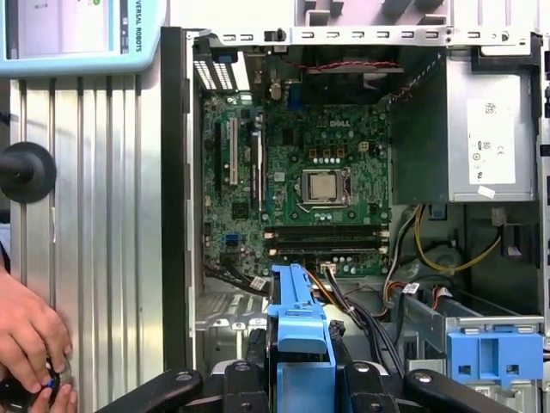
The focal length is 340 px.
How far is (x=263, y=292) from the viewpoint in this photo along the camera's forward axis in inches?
15.24

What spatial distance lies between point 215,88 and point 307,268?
256mm

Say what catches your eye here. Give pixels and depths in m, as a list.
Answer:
- disk [298,323]: 0.126 m

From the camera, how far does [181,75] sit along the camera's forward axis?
11.65 inches

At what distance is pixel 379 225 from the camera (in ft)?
1.442

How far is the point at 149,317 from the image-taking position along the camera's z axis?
46.6 cm

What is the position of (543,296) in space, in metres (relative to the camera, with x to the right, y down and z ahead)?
(0.242, 0.076, 0.302)

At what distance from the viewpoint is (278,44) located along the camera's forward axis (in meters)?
0.295

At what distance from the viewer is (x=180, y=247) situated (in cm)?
29.3

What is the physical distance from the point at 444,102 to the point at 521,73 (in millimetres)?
74

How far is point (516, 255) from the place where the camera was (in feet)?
1.022

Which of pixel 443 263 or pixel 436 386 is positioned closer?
pixel 436 386

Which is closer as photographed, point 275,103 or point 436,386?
point 436,386

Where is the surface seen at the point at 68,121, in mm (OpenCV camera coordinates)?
(-284, -124, 466)

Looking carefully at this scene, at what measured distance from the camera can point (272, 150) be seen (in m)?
0.449

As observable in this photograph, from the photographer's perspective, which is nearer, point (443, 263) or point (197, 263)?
point (197, 263)

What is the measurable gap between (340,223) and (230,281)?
162 millimetres

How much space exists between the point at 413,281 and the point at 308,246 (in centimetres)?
13.1
